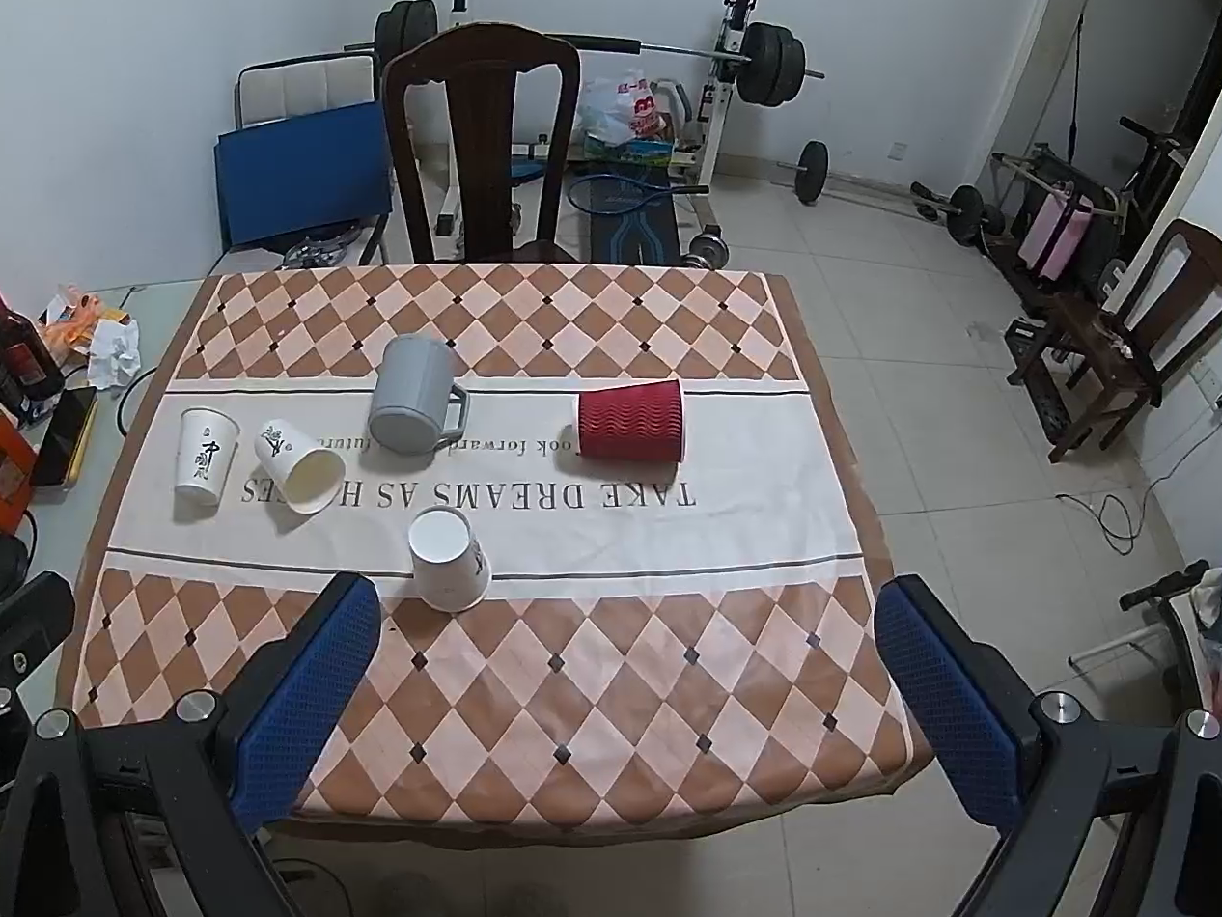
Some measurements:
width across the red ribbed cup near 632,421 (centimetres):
10.5
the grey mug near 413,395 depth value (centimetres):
57.3
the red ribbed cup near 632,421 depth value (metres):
0.599
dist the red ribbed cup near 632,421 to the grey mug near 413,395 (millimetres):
223
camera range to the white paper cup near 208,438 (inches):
20.6
